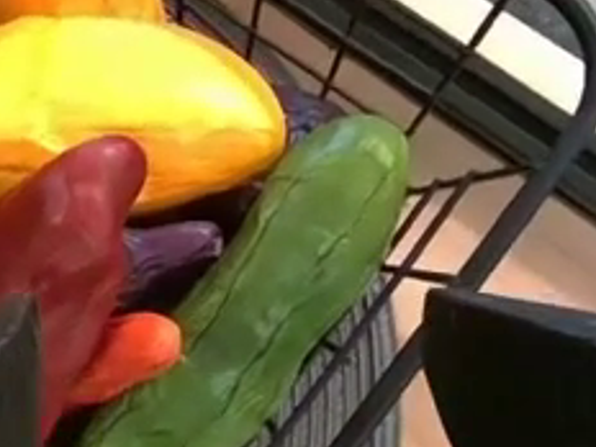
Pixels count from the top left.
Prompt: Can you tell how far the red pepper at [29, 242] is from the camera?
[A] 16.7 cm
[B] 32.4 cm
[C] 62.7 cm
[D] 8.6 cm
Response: [A] 16.7 cm

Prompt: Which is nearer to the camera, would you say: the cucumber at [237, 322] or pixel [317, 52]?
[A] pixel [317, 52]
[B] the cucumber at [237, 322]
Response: [B] the cucumber at [237, 322]

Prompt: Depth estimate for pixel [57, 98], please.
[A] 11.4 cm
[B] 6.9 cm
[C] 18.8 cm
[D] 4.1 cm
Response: [C] 18.8 cm

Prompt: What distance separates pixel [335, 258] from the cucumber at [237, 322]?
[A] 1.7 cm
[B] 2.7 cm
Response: [B] 2.7 cm

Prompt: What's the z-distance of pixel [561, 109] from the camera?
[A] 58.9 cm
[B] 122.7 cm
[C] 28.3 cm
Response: [C] 28.3 cm

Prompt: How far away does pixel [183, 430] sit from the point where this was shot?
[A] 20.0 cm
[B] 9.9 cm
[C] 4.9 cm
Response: [A] 20.0 cm

